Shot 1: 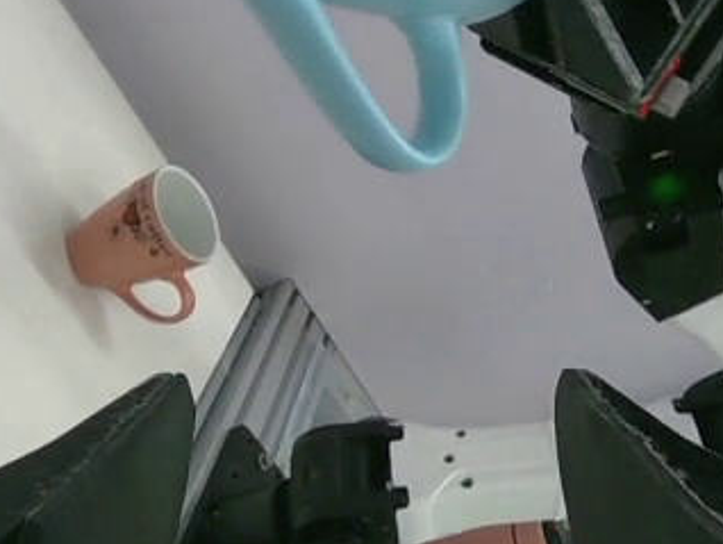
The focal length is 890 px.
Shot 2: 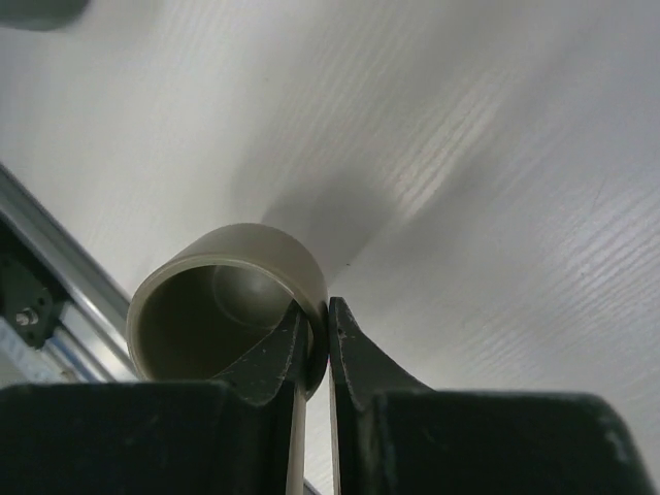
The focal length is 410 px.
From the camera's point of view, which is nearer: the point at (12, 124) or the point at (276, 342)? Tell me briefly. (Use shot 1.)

Closer: the point at (12, 124)

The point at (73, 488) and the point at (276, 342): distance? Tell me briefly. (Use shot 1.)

Estimated: 721 mm.

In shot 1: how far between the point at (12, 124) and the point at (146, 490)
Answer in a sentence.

The distance is about 543 mm.

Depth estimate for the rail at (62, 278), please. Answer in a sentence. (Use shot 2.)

It's about 275 mm away.

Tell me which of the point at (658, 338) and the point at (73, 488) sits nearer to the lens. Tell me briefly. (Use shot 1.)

The point at (73, 488), by the look of it.

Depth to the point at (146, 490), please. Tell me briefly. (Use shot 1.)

121 mm.

